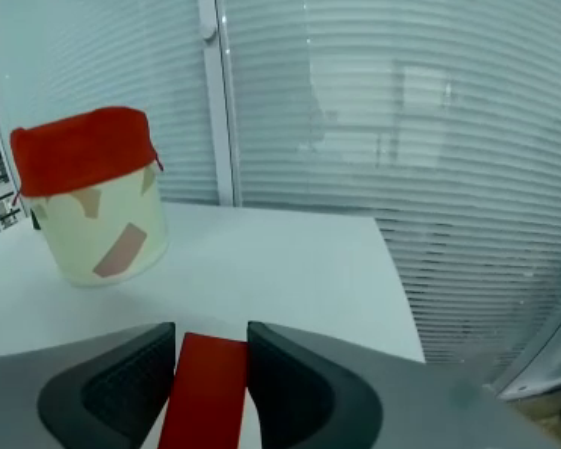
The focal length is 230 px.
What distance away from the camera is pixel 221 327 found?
0.646ft

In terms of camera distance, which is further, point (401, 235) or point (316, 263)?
point (401, 235)

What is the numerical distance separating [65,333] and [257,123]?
429mm

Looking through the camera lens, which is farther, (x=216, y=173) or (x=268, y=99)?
(x=216, y=173)

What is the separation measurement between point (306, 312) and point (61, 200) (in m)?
0.27

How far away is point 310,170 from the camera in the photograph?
1.414ft

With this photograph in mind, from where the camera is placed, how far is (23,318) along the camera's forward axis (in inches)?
5.72

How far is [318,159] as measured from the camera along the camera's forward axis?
42.1 centimetres

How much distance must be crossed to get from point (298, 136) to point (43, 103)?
787 millimetres

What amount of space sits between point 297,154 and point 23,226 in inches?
25.81

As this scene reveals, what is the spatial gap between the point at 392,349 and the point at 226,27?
508 millimetres

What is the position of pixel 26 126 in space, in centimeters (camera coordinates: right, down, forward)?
(-88.2, -36.0, 44.3)

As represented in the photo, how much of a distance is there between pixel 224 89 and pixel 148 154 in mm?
219

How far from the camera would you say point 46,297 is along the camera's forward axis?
0.594 ft

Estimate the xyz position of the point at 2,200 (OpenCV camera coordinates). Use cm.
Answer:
(-231.7, -18.2, 100.8)

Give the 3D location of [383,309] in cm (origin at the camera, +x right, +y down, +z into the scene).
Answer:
(10.6, 8.4, 22.7)

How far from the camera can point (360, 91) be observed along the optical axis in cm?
35.7

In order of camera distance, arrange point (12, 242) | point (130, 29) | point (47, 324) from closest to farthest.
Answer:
point (47, 324)
point (12, 242)
point (130, 29)

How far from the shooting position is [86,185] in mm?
169

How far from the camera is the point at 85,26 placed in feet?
0.99

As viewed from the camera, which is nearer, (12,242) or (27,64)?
(12,242)

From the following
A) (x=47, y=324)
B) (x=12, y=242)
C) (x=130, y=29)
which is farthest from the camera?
(x=130, y=29)

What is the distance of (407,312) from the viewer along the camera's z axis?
22.3 cm
